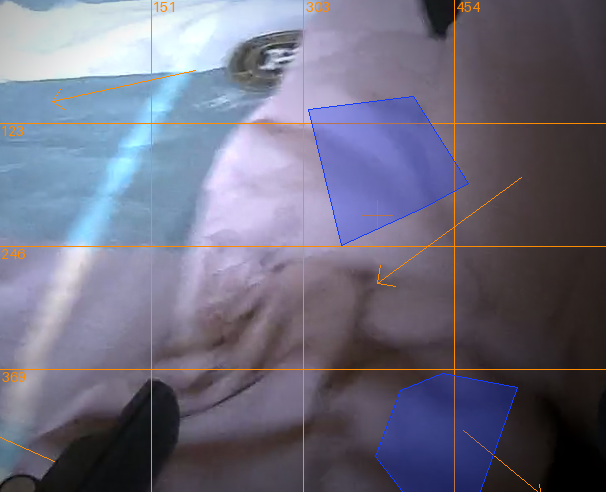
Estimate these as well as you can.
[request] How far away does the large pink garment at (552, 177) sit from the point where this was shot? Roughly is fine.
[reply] 15 cm
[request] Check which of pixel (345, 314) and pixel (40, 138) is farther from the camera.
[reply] pixel (40, 138)
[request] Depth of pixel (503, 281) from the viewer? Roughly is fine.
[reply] 15 cm
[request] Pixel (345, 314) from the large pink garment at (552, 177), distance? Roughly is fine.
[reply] 8 cm
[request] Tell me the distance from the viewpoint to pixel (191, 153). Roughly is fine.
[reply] 29 cm
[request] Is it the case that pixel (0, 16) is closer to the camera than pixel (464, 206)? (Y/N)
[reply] N
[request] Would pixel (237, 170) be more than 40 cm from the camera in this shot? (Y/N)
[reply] N
